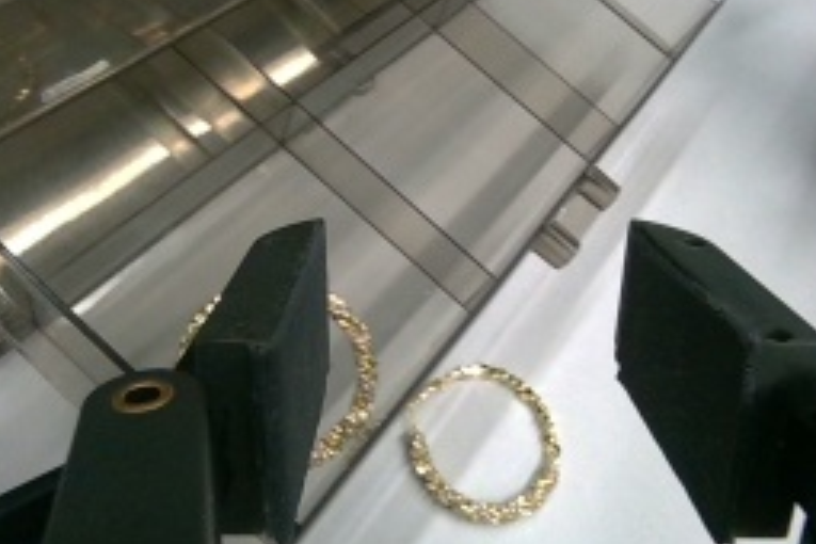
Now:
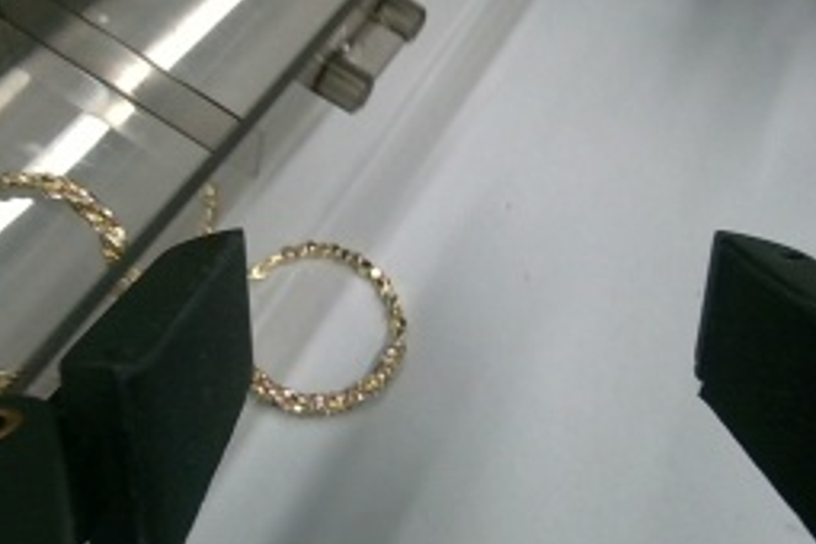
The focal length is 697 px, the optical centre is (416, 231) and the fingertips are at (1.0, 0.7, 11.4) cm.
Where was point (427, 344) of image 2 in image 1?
[577, 473]
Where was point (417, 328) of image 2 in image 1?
[570, 458]
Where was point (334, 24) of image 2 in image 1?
[559, 204]
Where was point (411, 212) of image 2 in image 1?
[566, 348]
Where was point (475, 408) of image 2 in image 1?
[613, 538]
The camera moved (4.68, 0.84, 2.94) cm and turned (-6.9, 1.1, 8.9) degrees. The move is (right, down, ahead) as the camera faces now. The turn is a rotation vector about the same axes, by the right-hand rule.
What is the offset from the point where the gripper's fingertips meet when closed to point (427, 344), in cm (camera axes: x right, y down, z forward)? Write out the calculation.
In image 1: (577, 473)
Lens distortion: small
Corrected for the turn = (577, 473) rotated by (6.9, -1.1, -8.9) degrees = (586, 356)
Parallax in x = 586 - 427 = 159 px
Pixels from centre = 586 - 416 = 170 px
Depth = (focal length * move right - pixels from centre * move ahead) / parallax = (697 * 4.68 - 170 * 2.94) / 159 = (3261.96 - 499.8) / 159 = 2762.16 / 159 = 17.4 cm
Right of the camera = (x - centre x) * depth / focal length = (427 - 416) * 17.4 / 697 = 0.3 cm
Down from the camera = (y - centre y) * depth / focal length = (344 - 231) * 17.4 / 697 = 2.8 cm
From the fingertips = (right, down, depth) - fingertips = (0.3, 2.8, 17.4) - (1.0, 0.7, 11.4) = (-0.7, 2.1, 6.0) cm
Between the fingers? no
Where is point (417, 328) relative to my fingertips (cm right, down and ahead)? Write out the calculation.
In image 1: (570, 458)
Lens distortion: small
Corrected for the turn = (570, 458) rotated by (6.9, -1.1, -8.9) degrees = (578, 343)
Parallax in x = 578 - 417 = 161 px
Pixels from centre = 578 - 416 = 162 px
Depth = (focal length * move right - pixels from centre * move ahead) / parallax = (697 * 4.68 - 162 * 2.94) / 161 = (3261.96 - 476.28) / 161 = 2785.68 / 161 = 17.3 cm
Right of the camera = (x - centre x) * depth / focal length = (417 - 416) * 17.3 / 697 = 0.0 cm
Down from the camera = (y - centre y) * depth / focal length = (328 - 231) * 17.3 / 697 = 2.4 cm
From the fingertips = (right, down, depth) - fingertips = (0.0, 2.4, 17.3) - (1.0, 0.7, 11.4) = (-1.0, 1.7, 5.9) cm
Between the fingers? no
